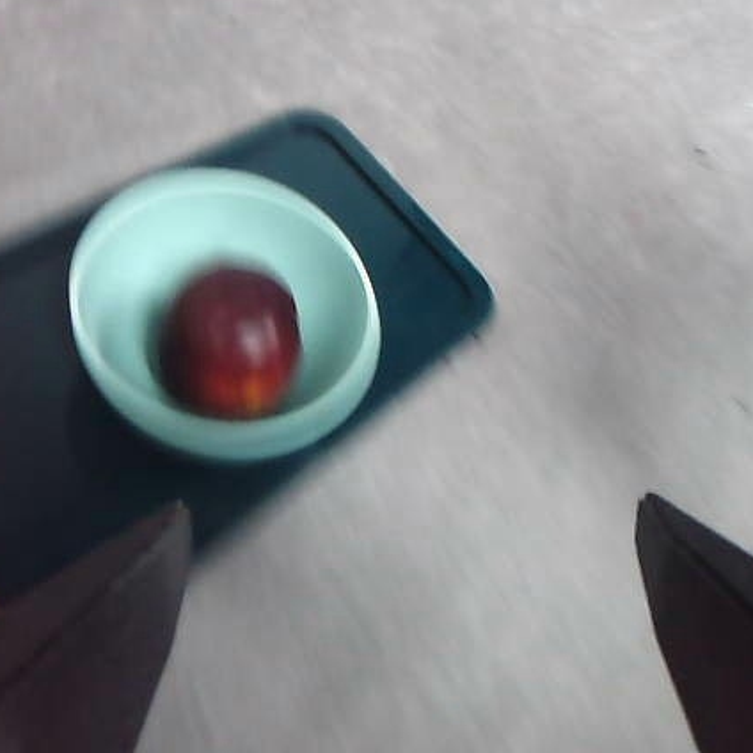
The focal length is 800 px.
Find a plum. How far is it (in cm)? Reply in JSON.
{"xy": [229, 340], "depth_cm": 31.7}
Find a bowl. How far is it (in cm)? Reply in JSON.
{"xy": [343, 285], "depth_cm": 36.7}
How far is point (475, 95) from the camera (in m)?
0.524
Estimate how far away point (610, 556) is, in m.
0.395
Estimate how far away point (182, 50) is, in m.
0.457
